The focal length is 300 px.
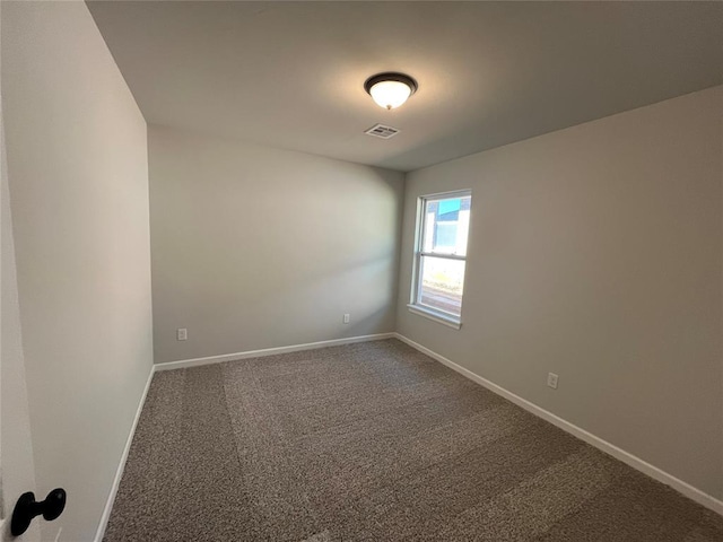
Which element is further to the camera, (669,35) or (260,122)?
(260,122)

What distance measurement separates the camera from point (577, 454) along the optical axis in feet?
6.75

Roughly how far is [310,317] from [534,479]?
2.58m

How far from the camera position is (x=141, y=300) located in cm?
240

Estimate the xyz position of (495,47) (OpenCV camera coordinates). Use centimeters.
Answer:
(64, -107, 144)

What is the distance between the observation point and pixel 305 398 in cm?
261

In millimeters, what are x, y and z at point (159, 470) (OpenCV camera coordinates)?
(-1180, 1166, 1763)

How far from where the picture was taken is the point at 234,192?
3.07 m

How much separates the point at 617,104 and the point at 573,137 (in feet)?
1.24

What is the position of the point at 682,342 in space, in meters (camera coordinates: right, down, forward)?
(1.89, 0.42, 1.77)

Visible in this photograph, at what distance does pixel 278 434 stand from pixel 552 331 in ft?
7.38

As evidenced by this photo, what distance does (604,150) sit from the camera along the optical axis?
6.89ft

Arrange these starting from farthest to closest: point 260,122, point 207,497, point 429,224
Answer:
point 429,224 > point 260,122 > point 207,497

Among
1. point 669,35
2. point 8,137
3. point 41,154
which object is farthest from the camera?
point 669,35

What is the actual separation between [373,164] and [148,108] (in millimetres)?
2284

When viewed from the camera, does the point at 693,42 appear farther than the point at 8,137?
Yes

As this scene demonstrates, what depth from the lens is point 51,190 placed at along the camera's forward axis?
38.1 inches

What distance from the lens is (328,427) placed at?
7.32 ft

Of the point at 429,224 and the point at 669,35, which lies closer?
the point at 669,35

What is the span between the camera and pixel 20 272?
790 mm

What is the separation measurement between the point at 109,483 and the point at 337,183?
3.12 metres

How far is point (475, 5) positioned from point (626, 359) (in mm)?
2261

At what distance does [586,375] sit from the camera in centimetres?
221
